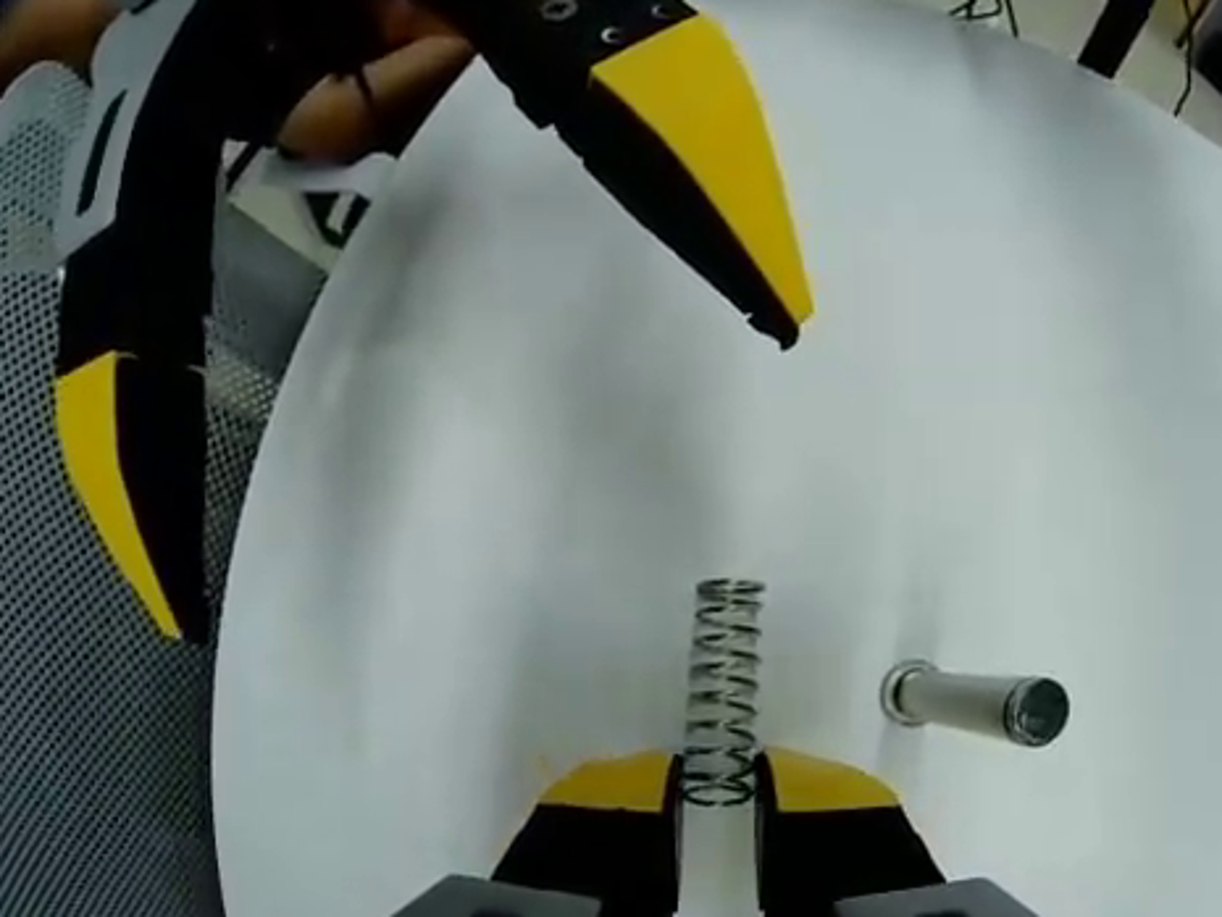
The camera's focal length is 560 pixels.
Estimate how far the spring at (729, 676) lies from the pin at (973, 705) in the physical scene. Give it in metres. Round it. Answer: 0.06 metres
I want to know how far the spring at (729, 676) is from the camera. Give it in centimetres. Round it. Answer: 12 centimetres
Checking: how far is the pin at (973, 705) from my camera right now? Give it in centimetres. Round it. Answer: 8 centimetres
